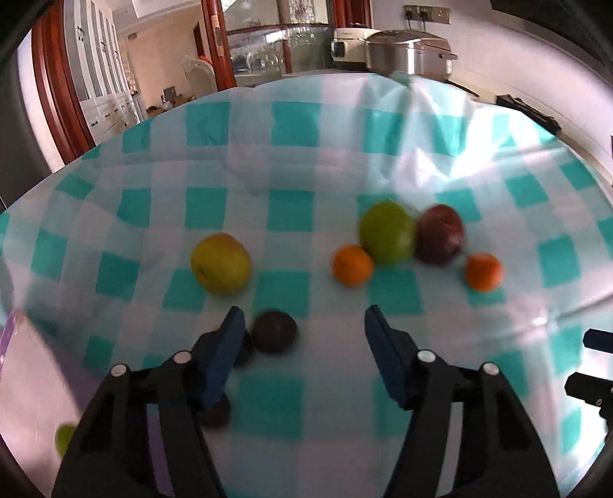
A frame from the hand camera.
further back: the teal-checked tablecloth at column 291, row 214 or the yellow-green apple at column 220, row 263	the teal-checked tablecloth
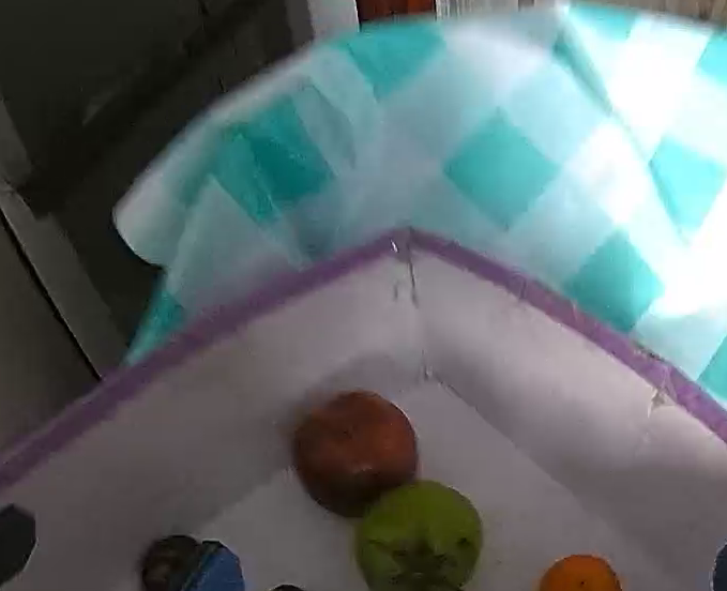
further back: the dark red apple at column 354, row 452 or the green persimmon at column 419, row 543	the dark red apple
